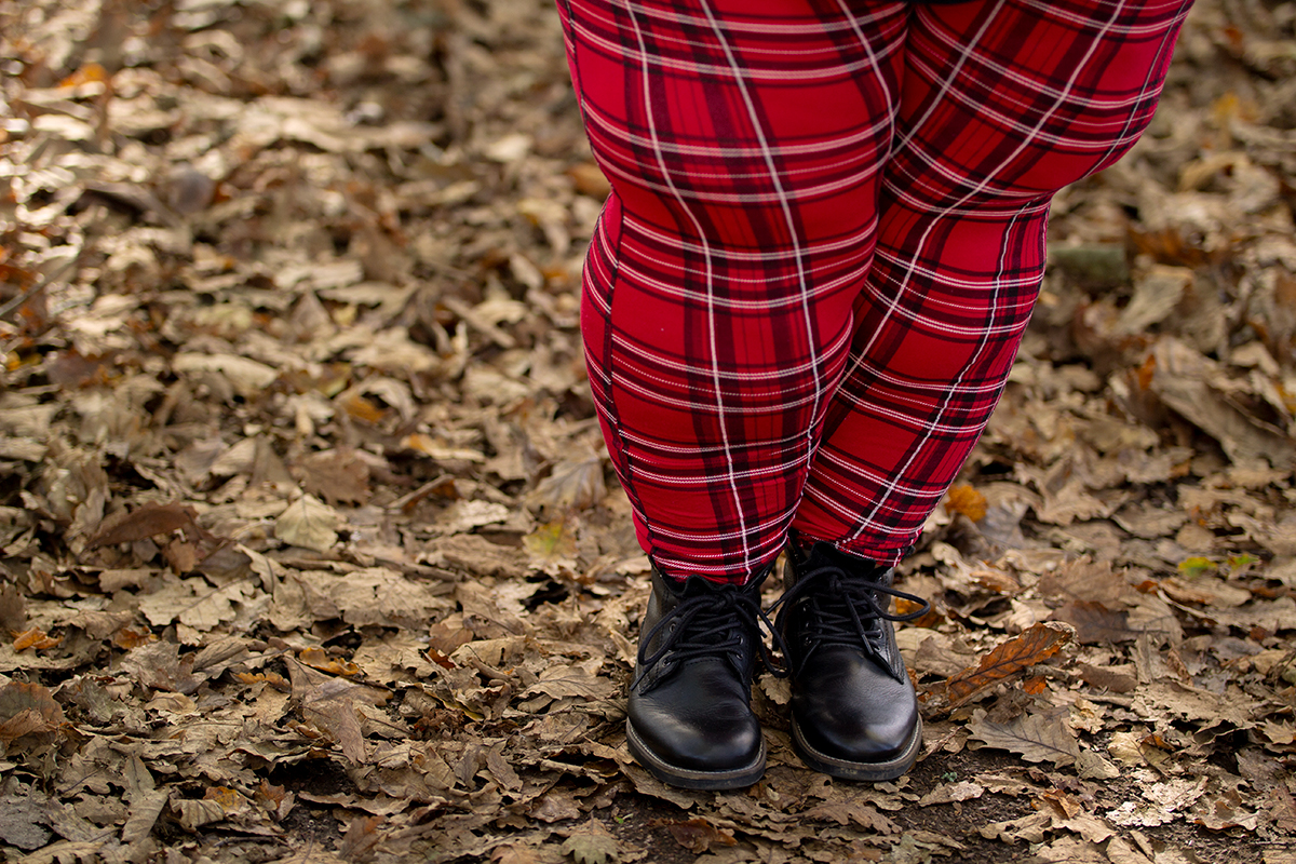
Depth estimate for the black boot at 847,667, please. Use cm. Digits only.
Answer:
107.3
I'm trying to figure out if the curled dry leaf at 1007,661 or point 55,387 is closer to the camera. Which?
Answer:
curled dry leaf at 1007,661
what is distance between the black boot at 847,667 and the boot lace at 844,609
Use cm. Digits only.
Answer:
4.8
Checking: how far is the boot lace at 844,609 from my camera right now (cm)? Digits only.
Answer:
109.3
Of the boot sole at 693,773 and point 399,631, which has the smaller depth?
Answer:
boot sole at 693,773
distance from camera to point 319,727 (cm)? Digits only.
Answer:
107.1
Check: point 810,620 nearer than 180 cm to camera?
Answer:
yes
